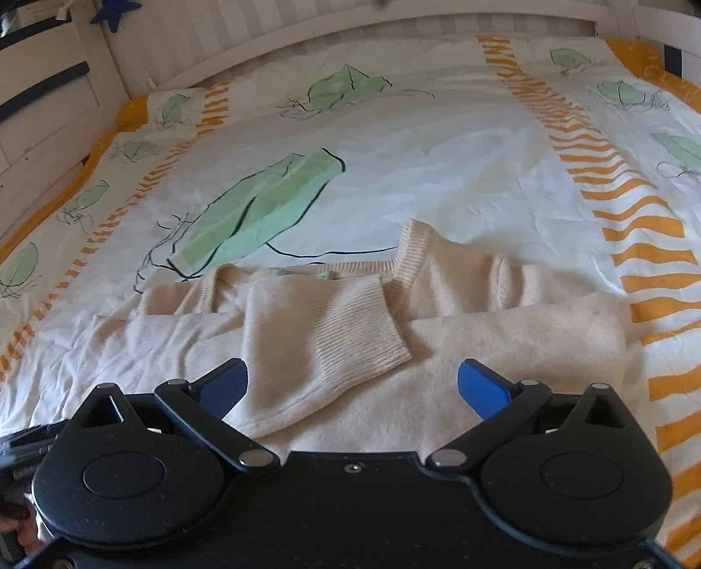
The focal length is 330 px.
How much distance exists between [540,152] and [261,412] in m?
0.374

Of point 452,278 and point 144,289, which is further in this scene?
point 144,289

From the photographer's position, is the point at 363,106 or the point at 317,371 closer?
the point at 317,371

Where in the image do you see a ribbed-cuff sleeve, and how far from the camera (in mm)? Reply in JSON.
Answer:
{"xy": [324, 333], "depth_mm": 190}

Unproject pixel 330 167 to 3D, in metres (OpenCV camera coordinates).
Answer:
(-0.030, -0.146, 0.383)

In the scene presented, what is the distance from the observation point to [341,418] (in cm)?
15.7

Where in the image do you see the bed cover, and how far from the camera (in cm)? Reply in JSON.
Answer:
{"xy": [438, 153], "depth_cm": 34.1}

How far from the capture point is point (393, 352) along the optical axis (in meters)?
0.170

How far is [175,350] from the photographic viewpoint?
0.748ft

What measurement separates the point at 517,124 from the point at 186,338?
1.533 ft

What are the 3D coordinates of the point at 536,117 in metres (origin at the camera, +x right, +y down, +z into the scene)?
(0.271, -0.252, 0.383)

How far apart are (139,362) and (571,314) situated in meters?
0.317

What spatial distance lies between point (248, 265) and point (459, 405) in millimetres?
222

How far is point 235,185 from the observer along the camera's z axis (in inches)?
18.37

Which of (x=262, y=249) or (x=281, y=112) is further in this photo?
(x=281, y=112)

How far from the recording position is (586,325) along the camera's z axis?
0.145m

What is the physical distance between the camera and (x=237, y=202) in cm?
42.1

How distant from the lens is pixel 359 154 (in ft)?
1.283

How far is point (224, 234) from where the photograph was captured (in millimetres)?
351
